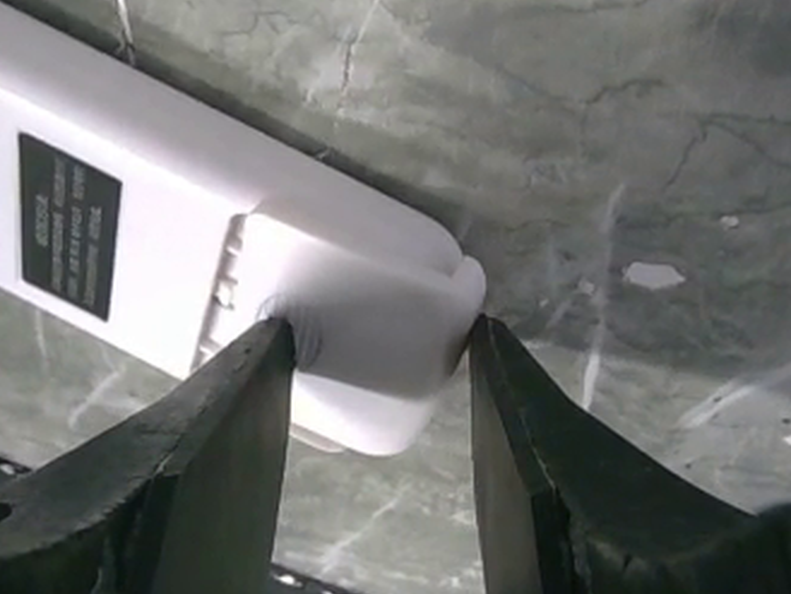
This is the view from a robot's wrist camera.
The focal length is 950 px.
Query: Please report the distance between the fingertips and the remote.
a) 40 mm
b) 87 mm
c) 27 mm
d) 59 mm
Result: d
